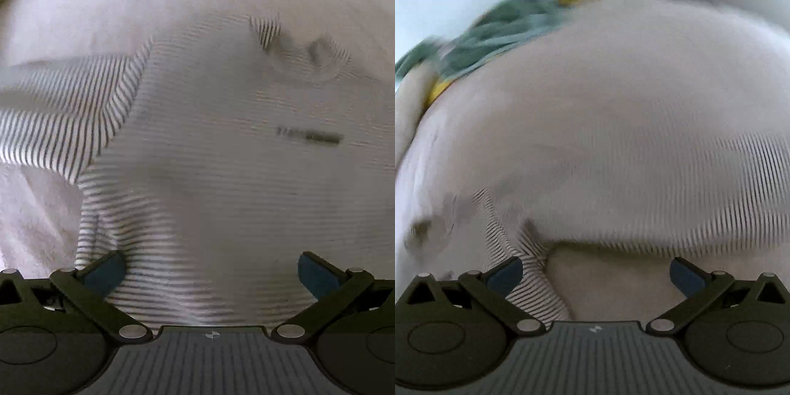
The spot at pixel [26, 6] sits 229 millimetres from the camera.
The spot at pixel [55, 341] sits 52 millimetres from the camera.
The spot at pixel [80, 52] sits 214 millimetres from the camera.
